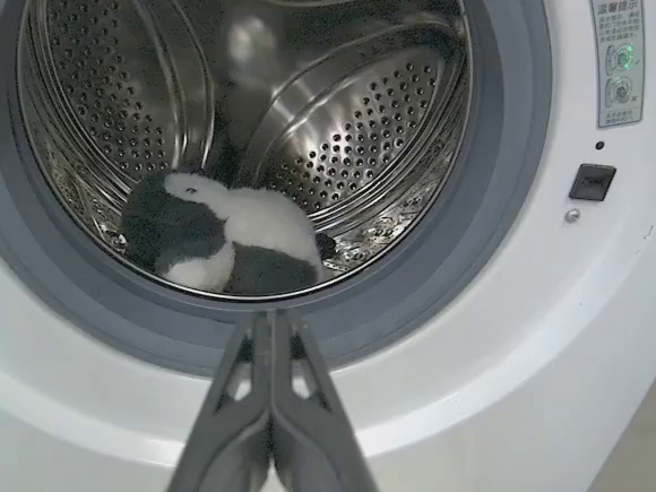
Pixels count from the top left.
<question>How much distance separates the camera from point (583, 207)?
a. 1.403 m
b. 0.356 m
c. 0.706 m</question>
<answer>b.</answer>
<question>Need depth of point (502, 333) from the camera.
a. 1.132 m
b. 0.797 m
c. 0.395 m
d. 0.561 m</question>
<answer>c.</answer>
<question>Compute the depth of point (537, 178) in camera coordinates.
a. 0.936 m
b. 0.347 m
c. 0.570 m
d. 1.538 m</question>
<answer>b.</answer>
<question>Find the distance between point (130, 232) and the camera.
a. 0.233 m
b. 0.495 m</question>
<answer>b.</answer>
